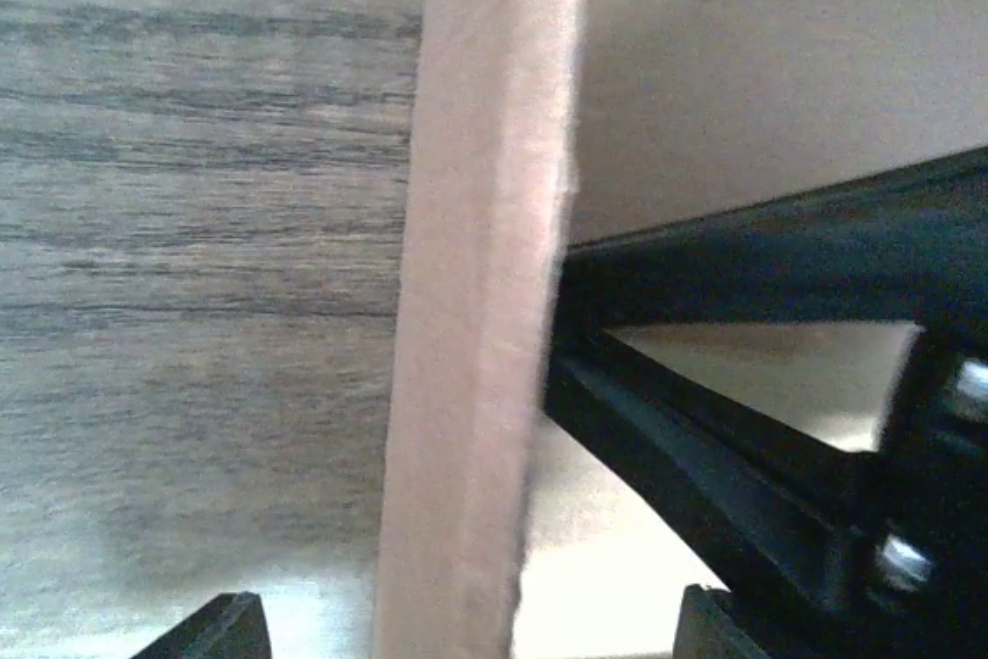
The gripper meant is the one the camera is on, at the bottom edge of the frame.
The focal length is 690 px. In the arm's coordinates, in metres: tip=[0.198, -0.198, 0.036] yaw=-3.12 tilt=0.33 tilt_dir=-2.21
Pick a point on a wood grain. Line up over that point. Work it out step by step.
Wood grain: pixel (156, 142)
Going straight down, the gripper lands at: (439, 545)
Error right in the picture ≈ -0.043 m
Error up in the picture ≈ 0.068 m
Picture right, in the arm's axes = (cos(yaw), sin(yaw)) = (cos(-3.12), sin(-3.12)) = (-1.000, -0.022)
Picture up, in the arm's axes = (-sin(yaw), cos(yaw)) = (0.022, -1.000)
Move = error right * picture right + error up * picture up = -0.043 * (-1.000, -0.022) + 0.068 * (0.022, -1.000) = (0.044, -0.067) m
Target = tip + move = (0.198, -0.198) + (0.044, -0.067) = (0.242, -0.265) m
Length of the move = sqrt(0.044^2 + (-0.067)^2) = 0.080 m
Lined up before the move (within 0.02 m)? 0.080 >= 0.02, so no
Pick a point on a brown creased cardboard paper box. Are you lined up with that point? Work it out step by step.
Brown creased cardboard paper box: pixel (705, 81)
Going straight down, the gripper lands at: (439, 545)
Error right in the picture ≈ 0.047 m
Error up in the picture ≈ 0.080 m
Picture right, in the arm's axes = (cos(yaw), sin(yaw)) = (cos(-3.12), sin(-3.12)) = (-1.000, -0.022)
Picture up, in the arm's axes = (-sin(yaw), cos(yaw)) = (0.022, -1.000)
Move = error right * picture right + error up * picture up = 0.047 * (-1.000, -0.022) + 0.080 * (0.022, -1.000) = (-0.045, -0.081) m
Target = tip + move = (0.198, -0.198) + (-0.045, -0.081) = (0.153, -0.279) m
Length of the move = sqrt((-0.045)^2 + (-0.081)^2) = 0.093 m
Lined up (within 0.02 m)? 0.093 >= 0.02, so no
